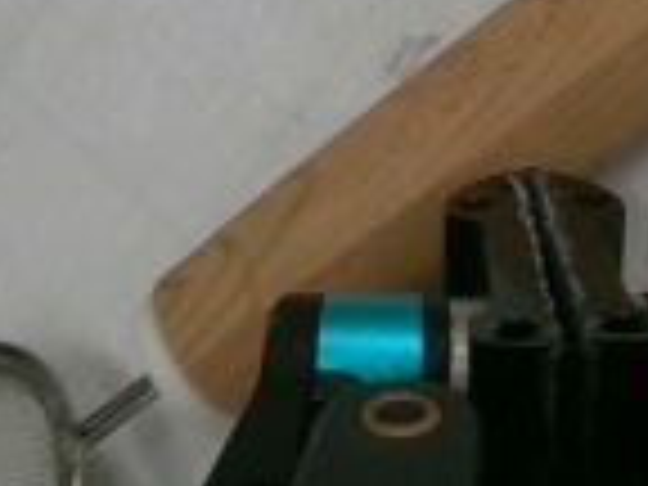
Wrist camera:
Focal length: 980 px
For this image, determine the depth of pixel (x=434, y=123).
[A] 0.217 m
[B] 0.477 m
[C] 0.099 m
C
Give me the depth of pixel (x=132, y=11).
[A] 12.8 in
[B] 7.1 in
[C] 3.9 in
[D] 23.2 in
B
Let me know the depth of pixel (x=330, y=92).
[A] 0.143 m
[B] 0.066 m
A
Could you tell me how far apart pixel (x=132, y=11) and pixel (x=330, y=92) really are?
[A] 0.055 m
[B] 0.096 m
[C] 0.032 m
A
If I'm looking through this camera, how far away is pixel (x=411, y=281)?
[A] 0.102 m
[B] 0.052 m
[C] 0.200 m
A
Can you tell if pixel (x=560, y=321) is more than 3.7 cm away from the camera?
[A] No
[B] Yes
B
